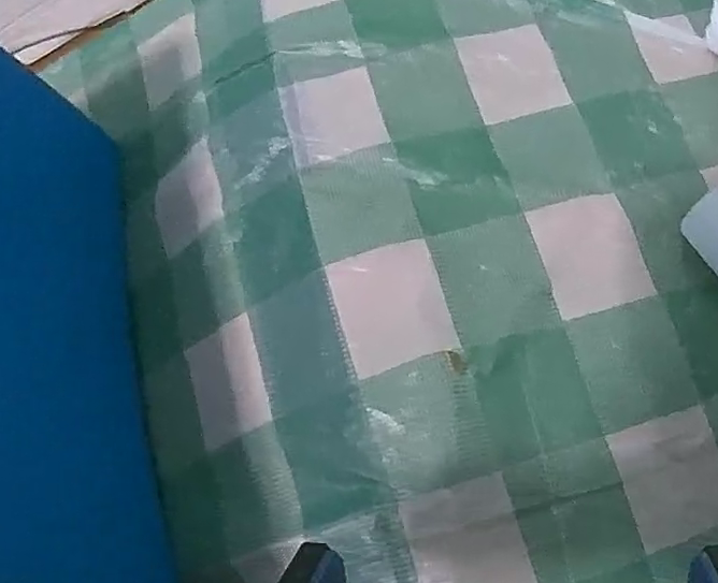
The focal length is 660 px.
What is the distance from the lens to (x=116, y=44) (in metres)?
0.264

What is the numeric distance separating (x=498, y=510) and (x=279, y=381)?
0.072m

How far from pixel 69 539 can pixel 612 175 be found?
7.35 inches

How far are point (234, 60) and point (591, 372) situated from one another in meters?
0.165

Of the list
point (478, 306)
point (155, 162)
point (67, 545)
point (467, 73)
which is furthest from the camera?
point (155, 162)

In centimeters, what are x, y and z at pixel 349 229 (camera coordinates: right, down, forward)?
(-0.3, -1.8, 19.4)

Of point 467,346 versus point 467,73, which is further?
point 467,73

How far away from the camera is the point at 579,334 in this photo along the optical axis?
17.6cm

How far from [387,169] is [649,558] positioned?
136 mm

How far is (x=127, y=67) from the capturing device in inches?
10.25

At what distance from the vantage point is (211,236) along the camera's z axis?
0.216 m

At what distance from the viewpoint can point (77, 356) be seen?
189 millimetres

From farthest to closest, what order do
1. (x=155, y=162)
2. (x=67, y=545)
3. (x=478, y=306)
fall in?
1. (x=155, y=162)
2. (x=478, y=306)
3. (x=67, y=545)

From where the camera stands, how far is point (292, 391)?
187 millimetres

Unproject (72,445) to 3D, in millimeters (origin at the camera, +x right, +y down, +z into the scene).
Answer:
(-83, 40, 171)

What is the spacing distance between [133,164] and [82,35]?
2.425 feet

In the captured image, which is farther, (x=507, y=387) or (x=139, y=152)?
(x=139, y=152)

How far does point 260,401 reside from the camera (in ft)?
0.630

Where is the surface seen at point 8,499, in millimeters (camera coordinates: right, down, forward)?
(-87, 45, 137)

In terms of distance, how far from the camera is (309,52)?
0.220 m

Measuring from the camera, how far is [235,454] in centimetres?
19.4

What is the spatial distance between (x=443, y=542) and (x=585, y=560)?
0.124 feet

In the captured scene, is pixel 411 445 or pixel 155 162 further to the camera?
pixel 155 162
